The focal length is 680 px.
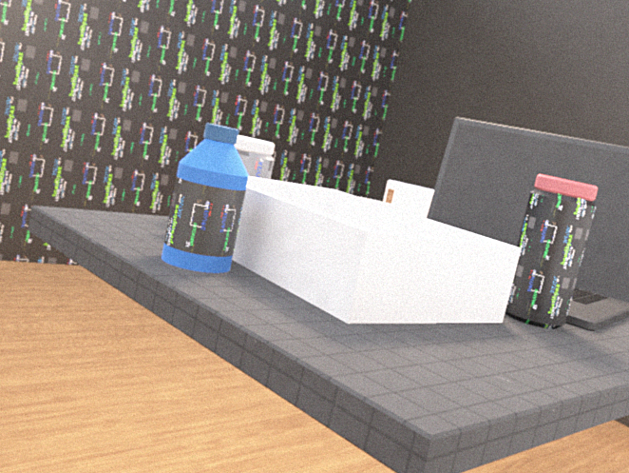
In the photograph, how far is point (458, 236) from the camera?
0.702 metres

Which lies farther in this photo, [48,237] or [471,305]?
[48,237]

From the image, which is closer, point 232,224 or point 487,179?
point 232,224

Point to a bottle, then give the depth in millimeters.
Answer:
[206,205], 598 millimeters

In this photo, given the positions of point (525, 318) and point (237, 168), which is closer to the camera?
point (237, 168)

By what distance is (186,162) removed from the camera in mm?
604

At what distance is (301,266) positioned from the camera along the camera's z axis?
594 millimetres

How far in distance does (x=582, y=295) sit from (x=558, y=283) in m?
0.222

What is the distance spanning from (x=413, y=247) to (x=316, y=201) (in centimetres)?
31.2

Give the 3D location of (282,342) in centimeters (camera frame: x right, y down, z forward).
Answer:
(-2.1, 7.1, 45.9)

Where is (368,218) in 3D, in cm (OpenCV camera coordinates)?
(5.0, -1.7, 63.6)

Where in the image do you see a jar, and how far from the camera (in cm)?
(550, 251), 66.0 cm

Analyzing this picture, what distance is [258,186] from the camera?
80.5cm

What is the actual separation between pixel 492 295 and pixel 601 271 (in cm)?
34.7

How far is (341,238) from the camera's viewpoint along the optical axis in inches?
21.82

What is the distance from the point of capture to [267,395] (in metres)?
2.502

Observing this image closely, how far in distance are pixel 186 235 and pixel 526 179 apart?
57.7cm

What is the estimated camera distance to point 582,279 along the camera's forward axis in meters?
0.924

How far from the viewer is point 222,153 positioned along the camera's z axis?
0.605m
